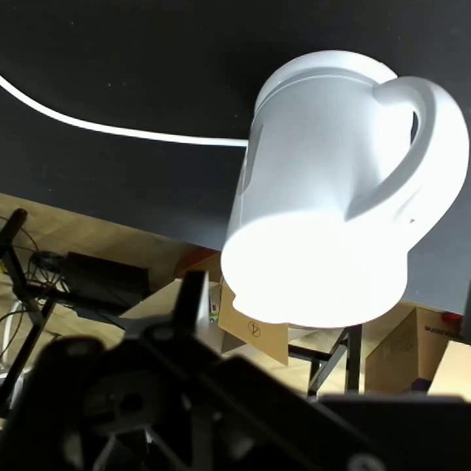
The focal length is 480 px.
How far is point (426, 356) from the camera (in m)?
1.68
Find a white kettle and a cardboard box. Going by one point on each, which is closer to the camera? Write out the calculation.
White kettle: pixel (348, 188), depth ≈ 28.0 cm
Cardboard box: pixel (401, 364), depth ≈ 180.7 cm
Comparison: 28.0 < 180.7
Answer: white kettle
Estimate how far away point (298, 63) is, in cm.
38.7
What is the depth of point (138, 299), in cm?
213.7
